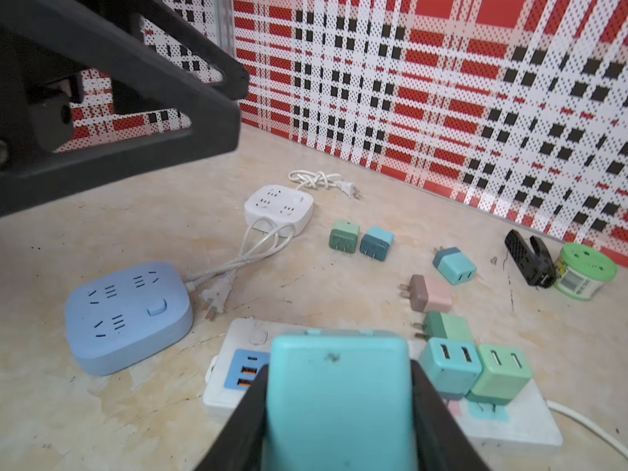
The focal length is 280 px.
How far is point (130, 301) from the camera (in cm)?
28.4
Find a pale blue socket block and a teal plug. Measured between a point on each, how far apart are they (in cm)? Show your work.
Pale blue socket block: pixel (338, 434), depth ≈ 7.1 cm
Teal plug: pixel (456, 267), depth ≈ 40.1 cm
Difference in the image plane ≈ 17.2 cm
Depth difference = 40.1 - 7.1 = 33.0 cm
Straight-line distance = sqrt(difference in the image plane^2 + depth difference^2) = sqrt(17.2^2 + 33.0^2) = 37.2 cm
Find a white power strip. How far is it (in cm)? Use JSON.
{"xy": [515, 429], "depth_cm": 23.5}
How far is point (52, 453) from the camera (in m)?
0.210
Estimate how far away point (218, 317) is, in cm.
31.8
